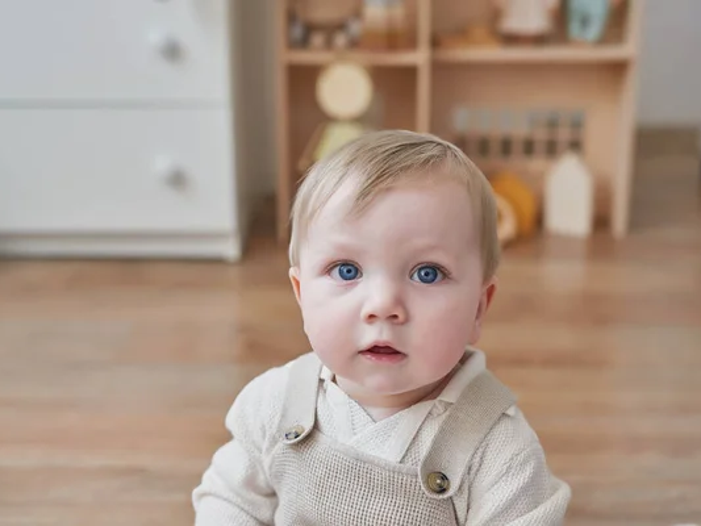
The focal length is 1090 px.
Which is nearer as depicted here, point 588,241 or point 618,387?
point 618,387

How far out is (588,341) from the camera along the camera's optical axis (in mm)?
1533

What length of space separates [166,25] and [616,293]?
2.74ft

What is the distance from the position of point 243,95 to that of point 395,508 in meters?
1.41

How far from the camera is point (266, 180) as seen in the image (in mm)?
2268

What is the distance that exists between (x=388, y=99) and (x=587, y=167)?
408mm

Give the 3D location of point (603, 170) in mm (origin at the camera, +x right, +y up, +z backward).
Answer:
(495, 182, -2133)

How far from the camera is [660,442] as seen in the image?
1244mm

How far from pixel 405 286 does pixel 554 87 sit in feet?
4.60

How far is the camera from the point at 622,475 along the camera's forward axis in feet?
3.85

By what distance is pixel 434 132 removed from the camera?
2135 millimetres

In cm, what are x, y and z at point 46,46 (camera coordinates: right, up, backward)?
(-49, 35, -177)

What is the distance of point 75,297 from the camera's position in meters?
1.71

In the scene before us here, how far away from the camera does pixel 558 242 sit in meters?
1.98

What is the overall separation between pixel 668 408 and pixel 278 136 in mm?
919

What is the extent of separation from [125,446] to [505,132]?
1142 millimetres

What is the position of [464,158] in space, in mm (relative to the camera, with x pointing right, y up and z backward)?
(86, 79, -821)

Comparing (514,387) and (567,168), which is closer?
(514,387)

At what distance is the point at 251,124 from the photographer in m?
2.20

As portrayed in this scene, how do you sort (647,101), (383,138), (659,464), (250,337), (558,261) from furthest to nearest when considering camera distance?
(647,101) > (558,261) > (250,337) > (659,464) > (383,138)

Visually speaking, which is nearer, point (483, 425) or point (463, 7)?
point (483, 425)

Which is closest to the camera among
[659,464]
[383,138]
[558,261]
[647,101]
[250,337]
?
[383,138]

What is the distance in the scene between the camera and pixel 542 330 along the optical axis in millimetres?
1572
